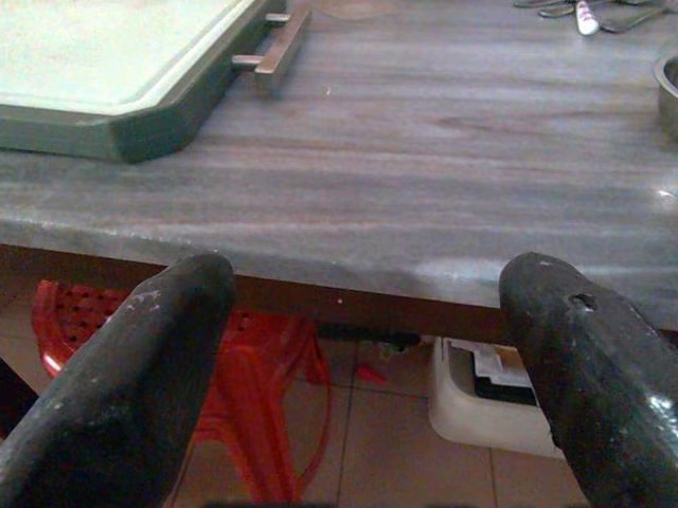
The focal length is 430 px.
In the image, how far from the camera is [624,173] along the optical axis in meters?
0.205

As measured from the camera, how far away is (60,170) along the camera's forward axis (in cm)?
18.8

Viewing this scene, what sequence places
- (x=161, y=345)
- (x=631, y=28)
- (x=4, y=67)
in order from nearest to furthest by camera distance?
1. (x=161, y=345)
2. (x=4, y=67)
3. (x=631, y=28)

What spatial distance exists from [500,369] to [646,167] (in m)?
0.492

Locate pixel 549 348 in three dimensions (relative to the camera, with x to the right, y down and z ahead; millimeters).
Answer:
(38, 17, 78)

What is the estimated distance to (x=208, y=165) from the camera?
0.197 metres

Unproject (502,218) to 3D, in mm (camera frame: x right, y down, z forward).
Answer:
(66, -16, 176)

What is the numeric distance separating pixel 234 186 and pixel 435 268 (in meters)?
0.093

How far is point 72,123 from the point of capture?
18.1 centimetres

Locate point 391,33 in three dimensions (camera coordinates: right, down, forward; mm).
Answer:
(39, -180, 343)

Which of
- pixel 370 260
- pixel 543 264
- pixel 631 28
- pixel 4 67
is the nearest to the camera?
pixel 543 264

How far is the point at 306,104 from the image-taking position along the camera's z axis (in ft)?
0.805

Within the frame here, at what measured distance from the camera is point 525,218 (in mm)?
177

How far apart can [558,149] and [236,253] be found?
17.0 centimetres

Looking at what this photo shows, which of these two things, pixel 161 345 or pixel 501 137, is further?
pixel 501 137

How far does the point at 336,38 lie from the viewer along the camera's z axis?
32.9 centimetres

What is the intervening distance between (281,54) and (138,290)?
0.223 m

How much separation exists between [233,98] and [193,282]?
0.193 m

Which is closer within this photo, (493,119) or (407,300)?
(407,300)

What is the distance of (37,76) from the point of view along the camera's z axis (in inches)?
8.19

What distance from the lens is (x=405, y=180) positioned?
0.194 metres

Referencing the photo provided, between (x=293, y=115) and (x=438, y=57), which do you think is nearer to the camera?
(x=293, y=115)

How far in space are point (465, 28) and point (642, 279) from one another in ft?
0.956
